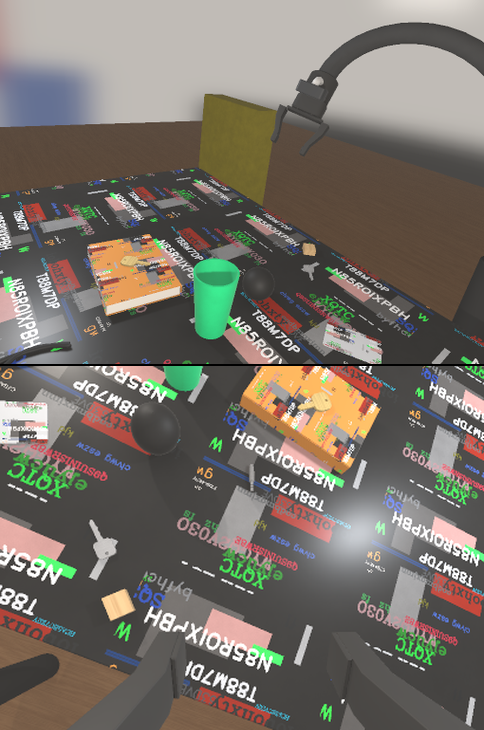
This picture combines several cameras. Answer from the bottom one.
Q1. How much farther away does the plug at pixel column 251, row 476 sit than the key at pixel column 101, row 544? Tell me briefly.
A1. by 5.7 cm

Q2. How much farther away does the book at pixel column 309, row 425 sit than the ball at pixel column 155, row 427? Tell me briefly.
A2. by 8.7 cm

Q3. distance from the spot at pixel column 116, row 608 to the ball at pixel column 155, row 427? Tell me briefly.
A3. Best guess: 20.2 cm.

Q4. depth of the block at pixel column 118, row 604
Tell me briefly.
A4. The depth is 28.9 cm.

